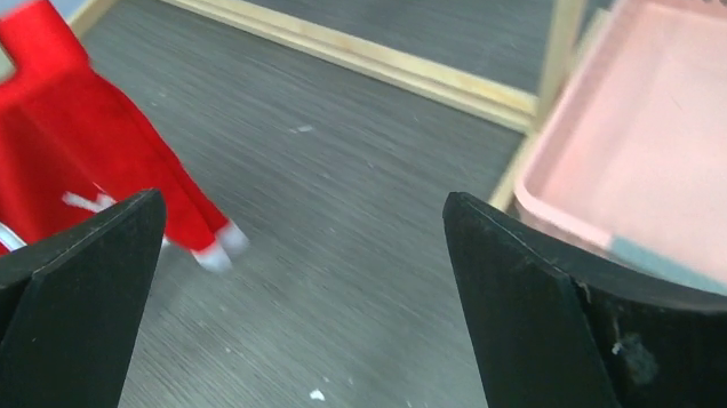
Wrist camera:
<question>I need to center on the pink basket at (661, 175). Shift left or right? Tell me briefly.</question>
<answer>Right.</answer>
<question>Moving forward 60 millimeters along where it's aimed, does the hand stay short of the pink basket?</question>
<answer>yes</answer>
